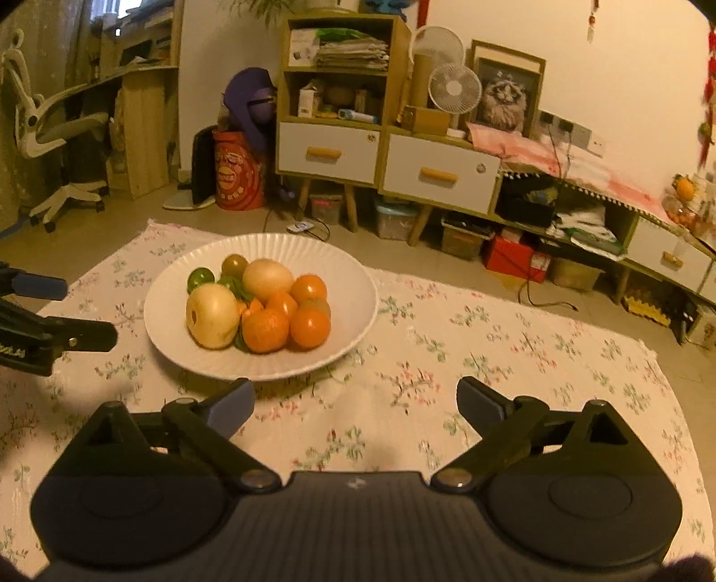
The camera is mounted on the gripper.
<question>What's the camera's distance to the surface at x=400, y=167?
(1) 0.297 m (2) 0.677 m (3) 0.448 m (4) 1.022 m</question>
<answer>(4)</answer>
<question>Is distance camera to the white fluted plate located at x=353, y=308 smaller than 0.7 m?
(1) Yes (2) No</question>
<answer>(1)</answer>
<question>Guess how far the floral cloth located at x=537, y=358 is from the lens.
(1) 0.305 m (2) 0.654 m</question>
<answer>(1)</answer>
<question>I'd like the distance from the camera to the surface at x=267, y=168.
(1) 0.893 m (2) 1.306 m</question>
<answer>(2)</answer>
